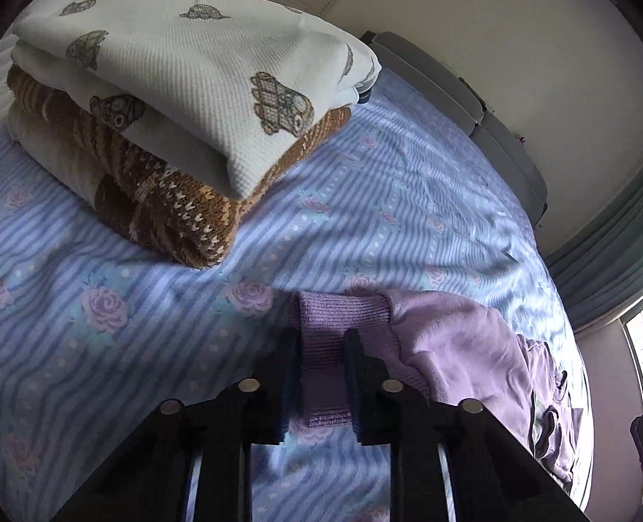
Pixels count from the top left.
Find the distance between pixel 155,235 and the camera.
That's 9.1cm.
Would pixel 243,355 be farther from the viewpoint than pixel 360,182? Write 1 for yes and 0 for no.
0
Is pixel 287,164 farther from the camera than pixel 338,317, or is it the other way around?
Pixel 287,164, I'd say.
